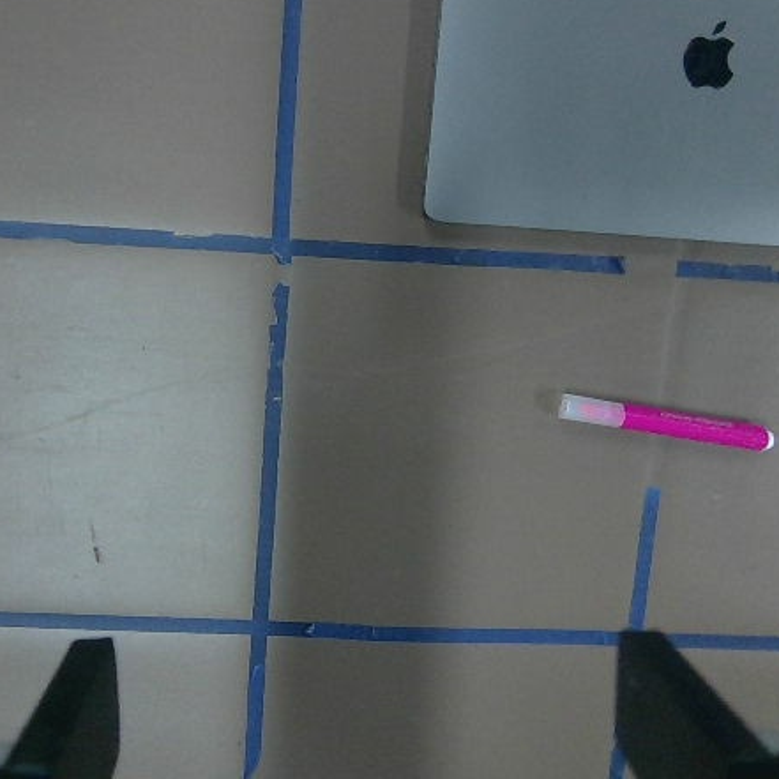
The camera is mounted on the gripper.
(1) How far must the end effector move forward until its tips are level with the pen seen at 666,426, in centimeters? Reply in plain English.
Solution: 33.5 centimeters in the pointing direction.
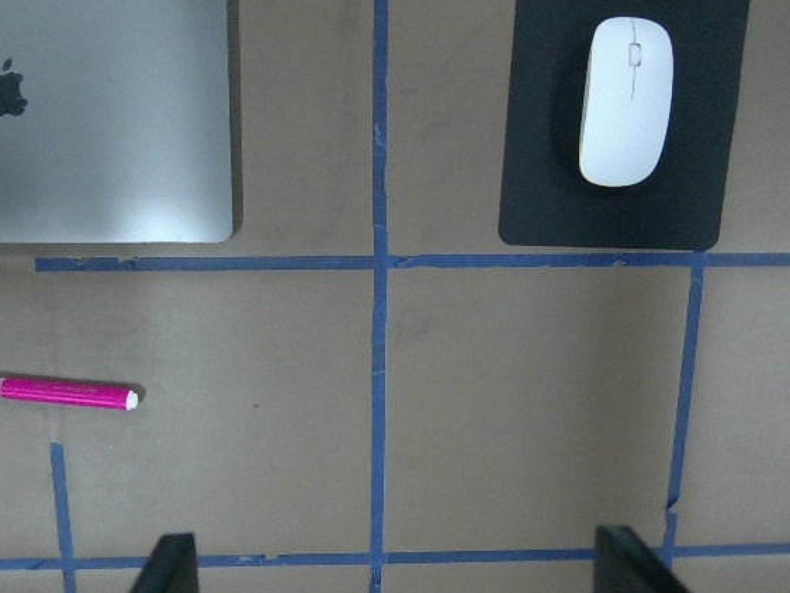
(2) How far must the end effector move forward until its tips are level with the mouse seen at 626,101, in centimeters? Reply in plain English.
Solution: 30.6 centimeters in the pointing direction.
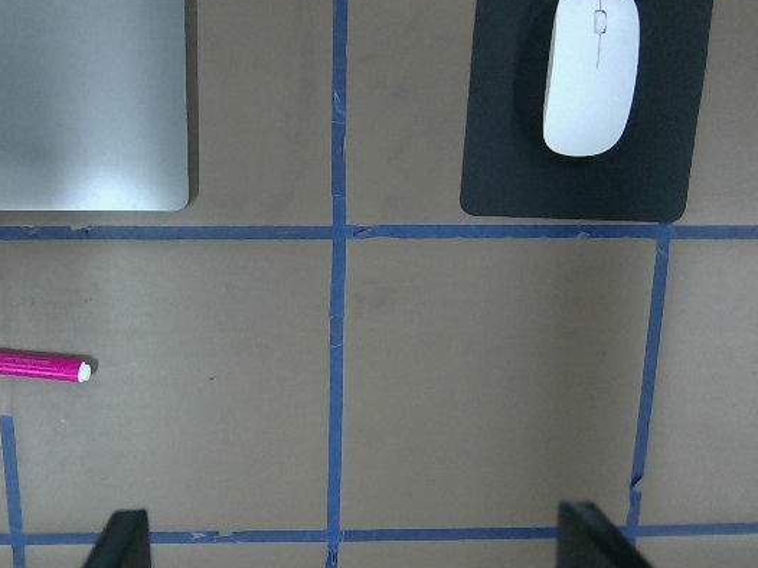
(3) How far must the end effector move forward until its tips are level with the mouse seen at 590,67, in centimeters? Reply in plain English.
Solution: 30.6 centimeters in the pointing direction.
